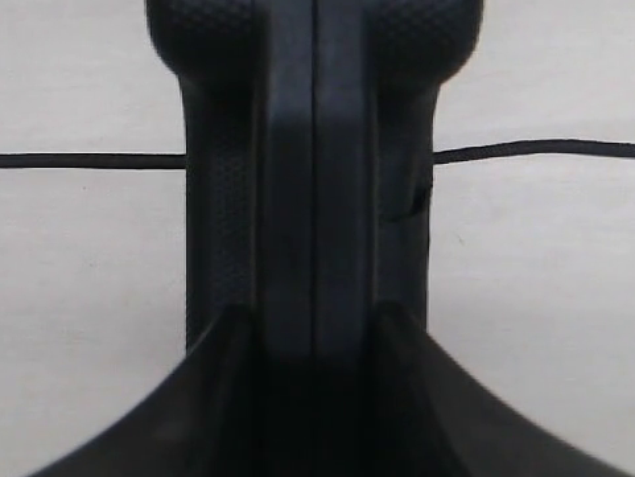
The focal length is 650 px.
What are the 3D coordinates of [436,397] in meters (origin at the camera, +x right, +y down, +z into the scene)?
(0.015, 0.020, 0.084)

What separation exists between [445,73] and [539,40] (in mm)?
228

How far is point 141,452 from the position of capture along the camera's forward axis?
0.227 feet

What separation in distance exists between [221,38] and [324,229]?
3.7cm

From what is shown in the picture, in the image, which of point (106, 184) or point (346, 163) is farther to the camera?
point (106, 184)

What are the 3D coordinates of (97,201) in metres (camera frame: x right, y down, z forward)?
(-0.109, -0.018, 0.318)

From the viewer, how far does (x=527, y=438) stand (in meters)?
0.074

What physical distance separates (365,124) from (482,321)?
9.45 inches

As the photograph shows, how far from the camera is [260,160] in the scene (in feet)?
0.352

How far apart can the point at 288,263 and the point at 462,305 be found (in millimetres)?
235

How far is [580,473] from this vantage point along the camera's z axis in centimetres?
6.6

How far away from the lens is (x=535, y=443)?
0.241 feet

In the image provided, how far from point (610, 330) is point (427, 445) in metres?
0.283

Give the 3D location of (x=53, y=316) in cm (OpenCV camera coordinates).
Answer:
(-13.1, 3.9, 32.3)

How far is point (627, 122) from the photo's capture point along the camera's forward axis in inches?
12.67

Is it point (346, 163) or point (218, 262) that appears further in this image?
point (218, 262)

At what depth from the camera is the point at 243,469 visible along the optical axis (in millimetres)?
104

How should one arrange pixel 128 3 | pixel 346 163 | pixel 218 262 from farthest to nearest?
pixel 128 3 → pixel 218 262 → pixel 346 163

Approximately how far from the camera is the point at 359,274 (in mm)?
108

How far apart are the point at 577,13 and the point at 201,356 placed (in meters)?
0.292

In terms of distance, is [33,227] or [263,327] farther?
[33,227]

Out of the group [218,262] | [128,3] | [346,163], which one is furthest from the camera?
[128,3]

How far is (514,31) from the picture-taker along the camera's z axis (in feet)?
1.041
